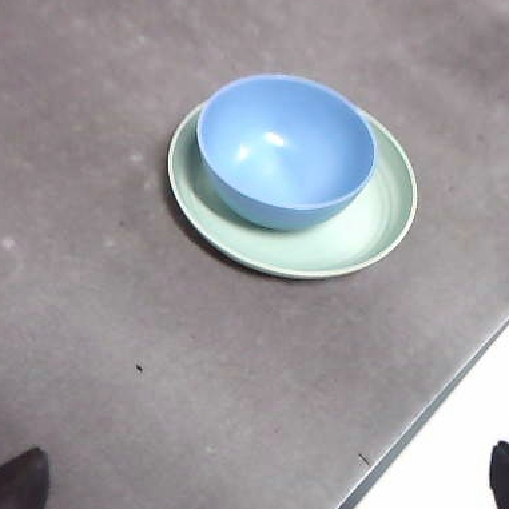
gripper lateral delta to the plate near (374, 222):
8.3 centimeters right.
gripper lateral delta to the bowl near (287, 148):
1.2 centimeters right.
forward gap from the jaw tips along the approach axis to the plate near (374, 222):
38.8 centimeters.
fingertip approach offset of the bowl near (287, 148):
42.1 centimeters.
